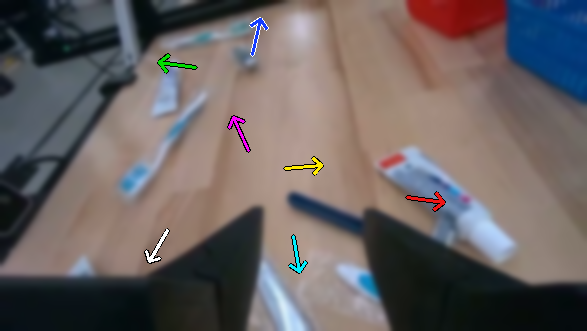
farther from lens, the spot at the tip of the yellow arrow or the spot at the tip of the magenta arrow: spot at the tip of the magenta arrow
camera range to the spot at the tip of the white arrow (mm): 229
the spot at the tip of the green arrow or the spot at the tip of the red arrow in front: spot at the tip of the red arrow
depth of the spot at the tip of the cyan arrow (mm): 197
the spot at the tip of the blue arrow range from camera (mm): 506
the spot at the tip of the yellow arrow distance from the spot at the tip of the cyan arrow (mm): 92
